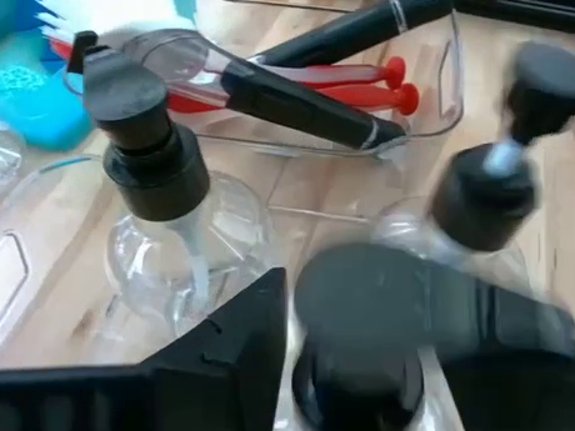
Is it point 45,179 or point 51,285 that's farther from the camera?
point 45,179

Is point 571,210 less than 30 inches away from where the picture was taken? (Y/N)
Y

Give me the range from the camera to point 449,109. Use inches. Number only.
15.4

